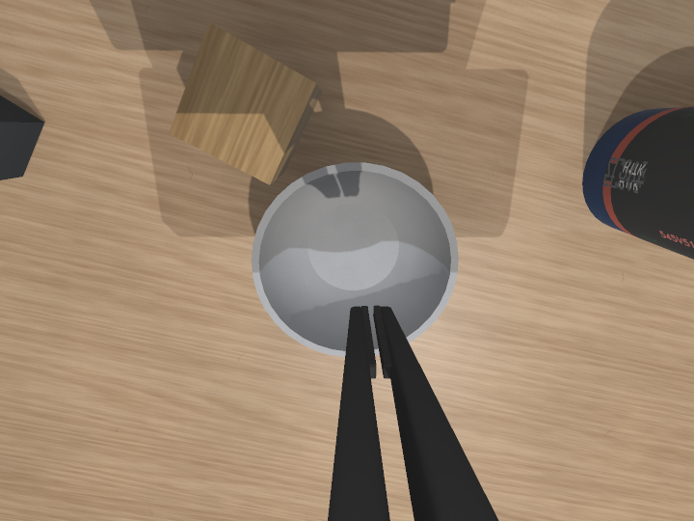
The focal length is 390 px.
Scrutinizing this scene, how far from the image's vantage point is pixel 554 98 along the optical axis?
0.167 m

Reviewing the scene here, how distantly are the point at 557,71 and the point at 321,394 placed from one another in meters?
0.189

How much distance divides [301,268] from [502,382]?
12.6 centimetres

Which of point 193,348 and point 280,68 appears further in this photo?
point 193,348

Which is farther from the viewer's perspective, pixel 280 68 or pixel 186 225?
pixel 186 225

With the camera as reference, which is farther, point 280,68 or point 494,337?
point 494,337

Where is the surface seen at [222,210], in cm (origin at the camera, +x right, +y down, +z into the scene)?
(-5.7, -2.3, 18.1)

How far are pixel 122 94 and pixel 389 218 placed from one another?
12.5cm

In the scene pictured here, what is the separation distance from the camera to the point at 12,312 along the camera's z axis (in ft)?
0.646

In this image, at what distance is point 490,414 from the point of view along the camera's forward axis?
22.0 centimetres

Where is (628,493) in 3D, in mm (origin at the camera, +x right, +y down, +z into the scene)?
(172, 142, 241)

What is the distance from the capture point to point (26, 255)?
187 millimetres

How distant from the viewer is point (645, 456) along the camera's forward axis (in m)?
0.231

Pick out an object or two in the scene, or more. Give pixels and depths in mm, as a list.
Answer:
- block [244, 106]: 132 mm
- bowl [353, 254]: 184 mm

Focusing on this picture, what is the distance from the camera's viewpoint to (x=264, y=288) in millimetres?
162

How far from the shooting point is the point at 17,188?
177mm

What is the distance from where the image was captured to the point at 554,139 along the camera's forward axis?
17.2 centimetres

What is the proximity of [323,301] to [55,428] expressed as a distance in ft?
0.568
